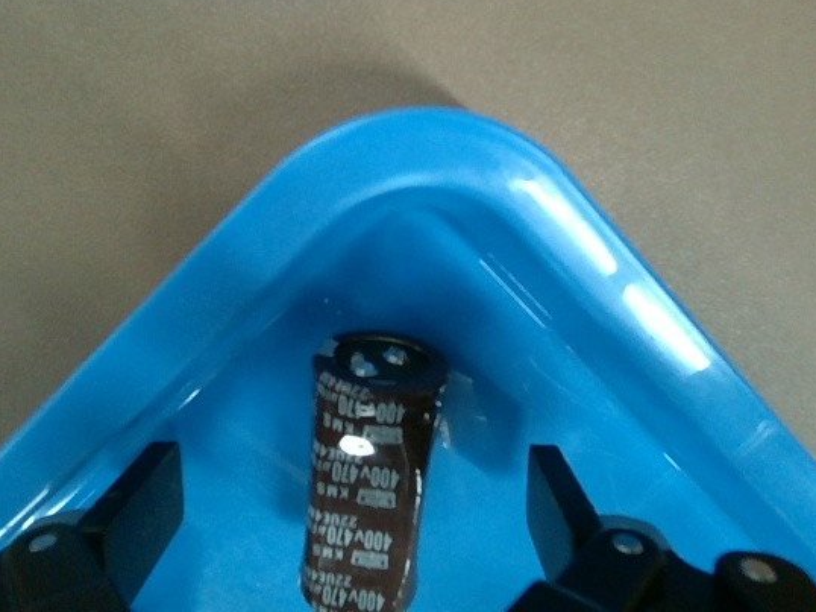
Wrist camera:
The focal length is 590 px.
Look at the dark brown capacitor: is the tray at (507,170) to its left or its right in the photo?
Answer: right
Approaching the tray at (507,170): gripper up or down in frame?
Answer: up
